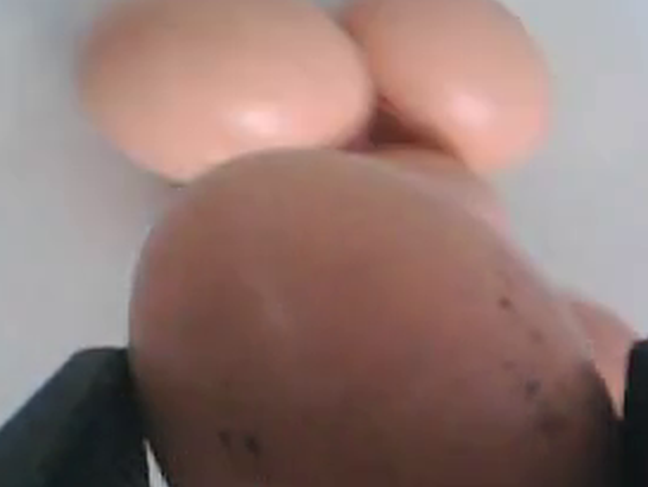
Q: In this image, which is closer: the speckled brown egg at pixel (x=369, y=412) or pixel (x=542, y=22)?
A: the speckled brown egg at pixel (x=369, y=412)
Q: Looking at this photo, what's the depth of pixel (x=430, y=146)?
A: ~9.9 inches
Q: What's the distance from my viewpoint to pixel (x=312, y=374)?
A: ~4.0 inches
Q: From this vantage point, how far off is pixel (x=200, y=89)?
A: ~8.2 inches
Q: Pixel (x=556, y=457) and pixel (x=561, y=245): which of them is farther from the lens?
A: pixel (x=561, y=245)
